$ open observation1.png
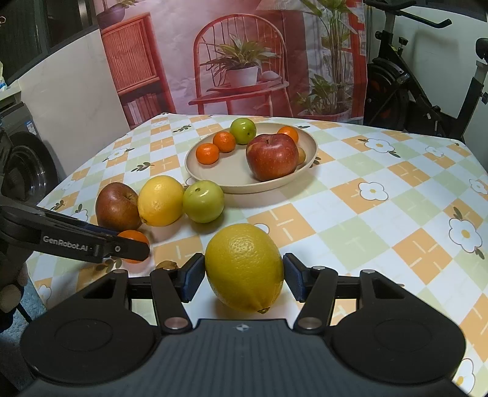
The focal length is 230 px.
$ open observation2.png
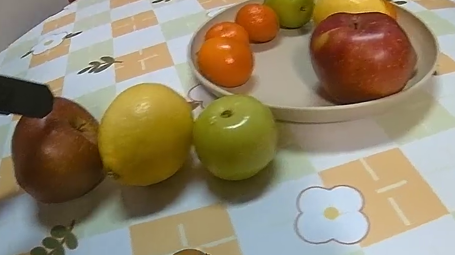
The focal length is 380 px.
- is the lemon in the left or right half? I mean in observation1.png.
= left
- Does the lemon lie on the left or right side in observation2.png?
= left
